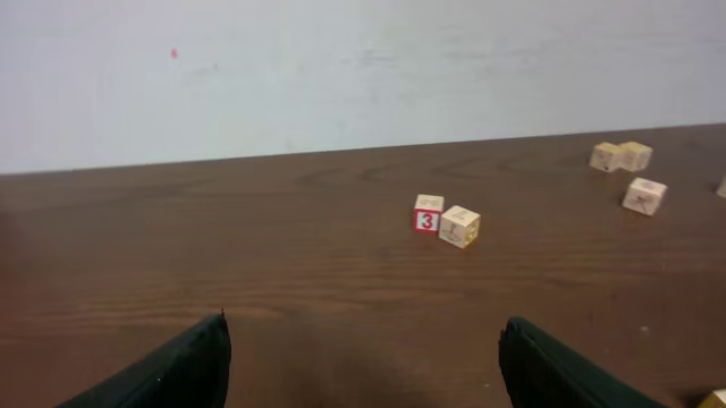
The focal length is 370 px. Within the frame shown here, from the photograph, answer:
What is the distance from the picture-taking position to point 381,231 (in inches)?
16.34

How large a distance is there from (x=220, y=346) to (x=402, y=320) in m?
0.235

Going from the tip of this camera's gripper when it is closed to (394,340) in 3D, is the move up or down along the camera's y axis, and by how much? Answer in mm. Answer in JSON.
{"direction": "down", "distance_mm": 74}

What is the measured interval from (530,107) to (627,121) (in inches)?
7.33

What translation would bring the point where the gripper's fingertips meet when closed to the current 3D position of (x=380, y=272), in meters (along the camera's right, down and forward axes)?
(0.015, 0.032, 0.263)

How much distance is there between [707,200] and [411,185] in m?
0.359

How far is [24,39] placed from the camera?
486 millimetres

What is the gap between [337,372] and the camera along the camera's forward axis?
0.883 feet

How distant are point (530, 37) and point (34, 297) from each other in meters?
0.680

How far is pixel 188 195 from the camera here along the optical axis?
0.505m

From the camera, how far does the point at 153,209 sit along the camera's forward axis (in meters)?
0.476

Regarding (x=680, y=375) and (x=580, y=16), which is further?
(x=580, y=16)

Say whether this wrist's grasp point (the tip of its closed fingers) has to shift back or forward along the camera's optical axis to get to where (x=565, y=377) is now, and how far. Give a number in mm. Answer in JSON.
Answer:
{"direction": "back", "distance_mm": 29}

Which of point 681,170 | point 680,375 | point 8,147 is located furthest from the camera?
point 8,147

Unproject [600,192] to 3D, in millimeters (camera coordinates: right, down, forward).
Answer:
(300, -16, 468)

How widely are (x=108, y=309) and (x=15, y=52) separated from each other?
0.418 meters

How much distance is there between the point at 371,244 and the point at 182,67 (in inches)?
14.91

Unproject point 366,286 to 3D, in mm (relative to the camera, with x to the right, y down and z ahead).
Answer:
(1, 76, 344)

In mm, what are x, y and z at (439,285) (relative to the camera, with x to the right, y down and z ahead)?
(68, 74, 340)

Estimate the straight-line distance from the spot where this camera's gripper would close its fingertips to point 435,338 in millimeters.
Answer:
216

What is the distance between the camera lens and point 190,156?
590mm

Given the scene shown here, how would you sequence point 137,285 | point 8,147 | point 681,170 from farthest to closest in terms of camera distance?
point 8,147 → point 681,170 → point 137,285

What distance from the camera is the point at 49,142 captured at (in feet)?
1.832

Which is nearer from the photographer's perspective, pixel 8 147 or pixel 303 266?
pixel 303 266

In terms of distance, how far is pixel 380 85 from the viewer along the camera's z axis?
1.834ft

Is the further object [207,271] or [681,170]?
[681,170]

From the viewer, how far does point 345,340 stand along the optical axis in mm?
292
